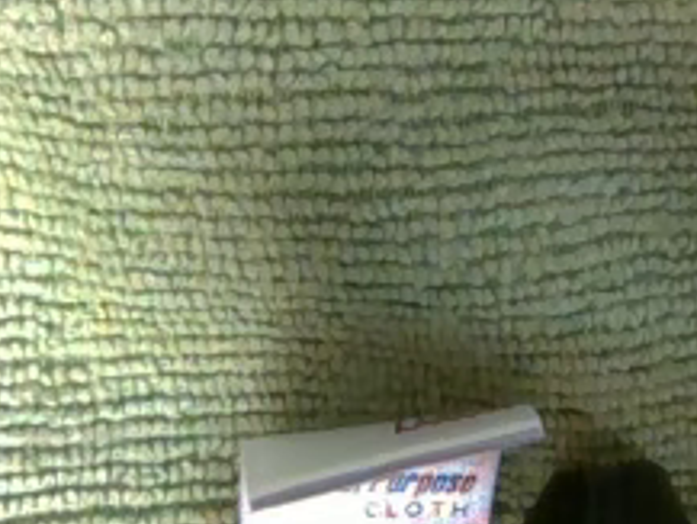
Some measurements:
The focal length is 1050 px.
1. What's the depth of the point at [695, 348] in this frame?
86 mm.
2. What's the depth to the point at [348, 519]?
91 mm.
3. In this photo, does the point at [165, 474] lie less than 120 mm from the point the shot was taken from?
Yes.
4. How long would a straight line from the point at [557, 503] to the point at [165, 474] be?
32 mm.
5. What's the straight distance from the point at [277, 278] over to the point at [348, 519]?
21 mm.
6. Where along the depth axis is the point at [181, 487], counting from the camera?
93 mm.
